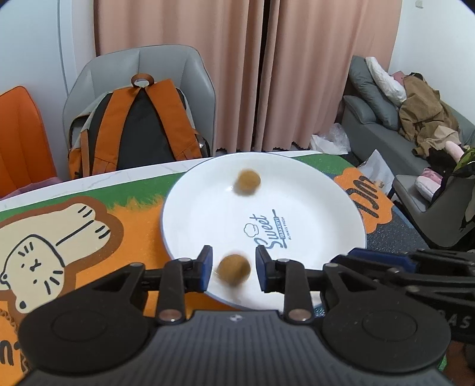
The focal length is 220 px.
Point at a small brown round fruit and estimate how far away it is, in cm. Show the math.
Position in the image: (248, 181)
Edges: (244, 194), (252, 170)
Span in pixels = sqrt((252 - 244)^2 + (194 - 170)^2) = 25 px
True span: about 3.1 cm
Distance from the camera = focal length * true span / span in pixels = 220 * 3.1 / 25 = 27.3 cm
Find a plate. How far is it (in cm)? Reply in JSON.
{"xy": [305, 220], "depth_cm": 24.7}
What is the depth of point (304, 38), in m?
1.13
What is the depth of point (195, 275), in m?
0.10
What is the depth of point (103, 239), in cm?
21.2
